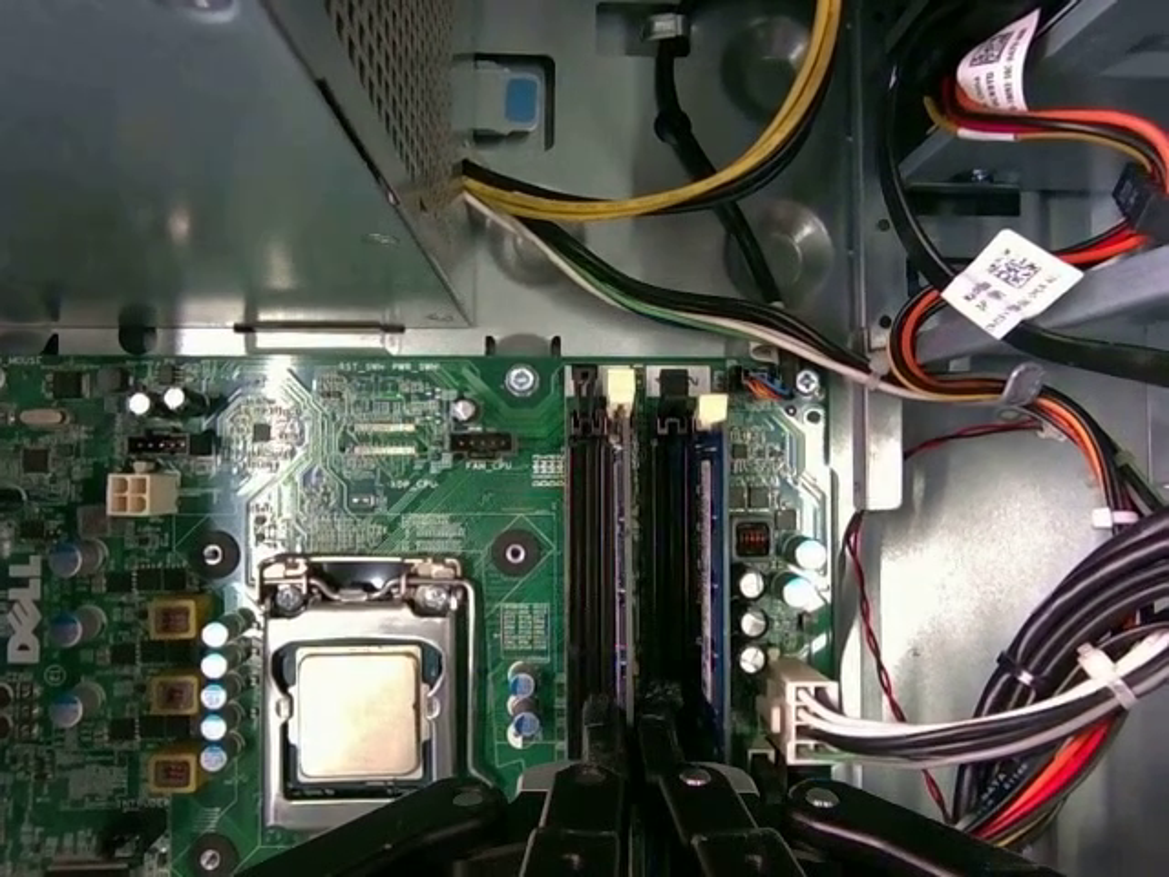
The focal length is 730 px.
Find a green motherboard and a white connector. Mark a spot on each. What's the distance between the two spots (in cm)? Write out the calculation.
Green motherboard: pixel (294, 580), depth ≈ 17.6 cm
White connector: pixel (793, 680), depth ≈ 16.3 cm
Difference in the image plane ≈ 12.0 cm
Depth difference = 17.6 − 16.3 = 1.3 cm
Total distance = √(difference in the image plane² + depth difference²) = √(12.0² + 1.3²) = 12.1 cm
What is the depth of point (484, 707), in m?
0.180
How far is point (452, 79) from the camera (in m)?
0.155
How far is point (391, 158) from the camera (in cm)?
9.8
